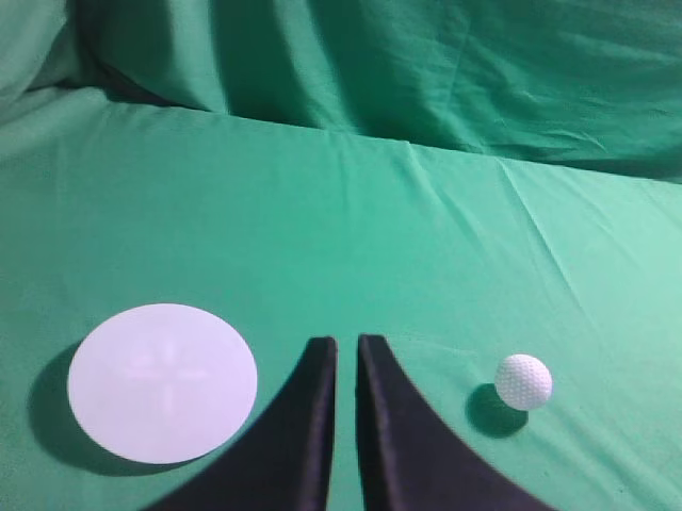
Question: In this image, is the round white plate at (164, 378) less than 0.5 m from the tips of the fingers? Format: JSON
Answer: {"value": true}

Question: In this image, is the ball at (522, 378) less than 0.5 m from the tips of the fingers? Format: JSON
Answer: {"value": true}

